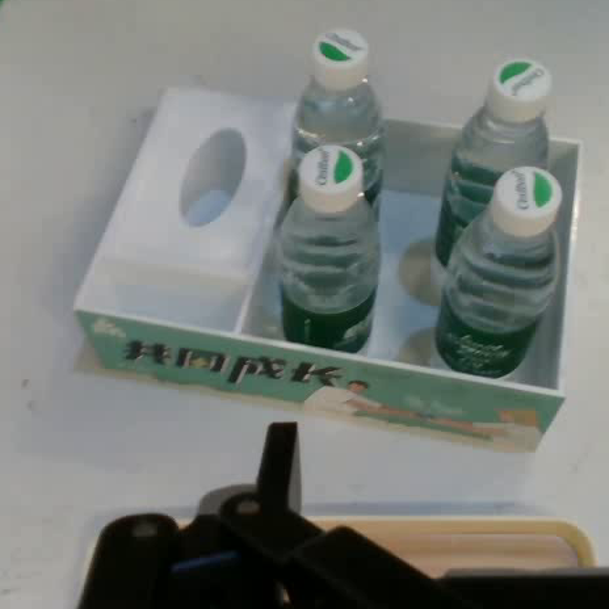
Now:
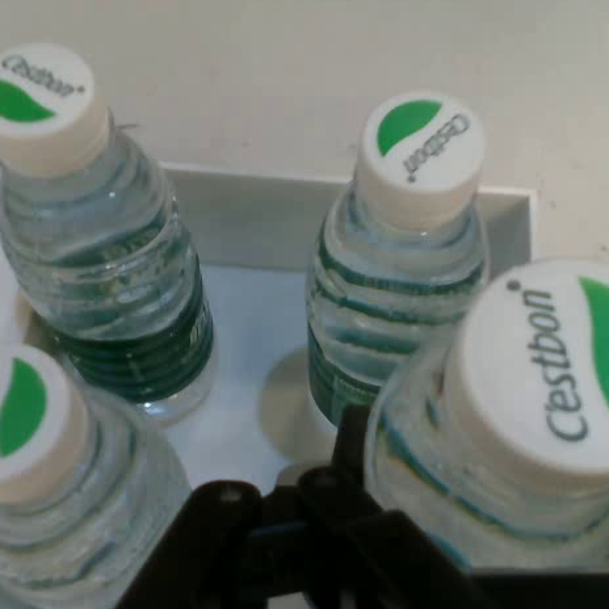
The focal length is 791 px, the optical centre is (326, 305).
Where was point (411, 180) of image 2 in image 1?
[514, 94]
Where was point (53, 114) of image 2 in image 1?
[349, 58]
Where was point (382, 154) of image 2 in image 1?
[501, 83]
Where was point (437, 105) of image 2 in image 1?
[529, 64]
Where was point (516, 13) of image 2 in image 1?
[585, 49]
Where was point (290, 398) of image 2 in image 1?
[419, 265]
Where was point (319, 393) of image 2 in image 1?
[443, 247]
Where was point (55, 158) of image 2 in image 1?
[345, 80]
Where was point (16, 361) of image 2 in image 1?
[339, 151]
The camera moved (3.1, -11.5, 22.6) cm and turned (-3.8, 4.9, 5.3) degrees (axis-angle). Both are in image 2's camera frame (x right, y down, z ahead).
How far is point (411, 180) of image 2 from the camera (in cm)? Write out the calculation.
In image 1: (514, 94)
Lens distortion: small
With the camera's turn undone = (514, 94) rotated by (3.8, -4.9, -5.3) degrees = (424, 27)
Parallax in y = 27 - 180 = -153 px
Pixels from centre = 27 - 305 = -278 px
Depth = (focal length * move down - pixels from centre * move ahead) / parallax = (791 * (-11.5) - (-278) * 22.6) / (-153) = (-9096.5 - (-6282.8)) / (-153) = -2813.7 / (-153) = 18.4 cm
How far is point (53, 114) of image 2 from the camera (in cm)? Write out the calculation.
In image 1: (349, 58)
Lens distortion: small
With the camera's turn undone = (349, 58) rotated by (3.8, -4.9, -5.3) degrees = (255, 1)
Parallax in x = 255 - 53 = 202 px
Pixels from centre = 255 - 326 = -71 px
Depth = (focal length * move right - pixels from centre * move ahead) / parallax = (791 * 3.1 - (-71) * 22.6) / 202 = (2452.1 - (-1604.6)) / 202 = 4056.7 / 202 = 20.1 cm
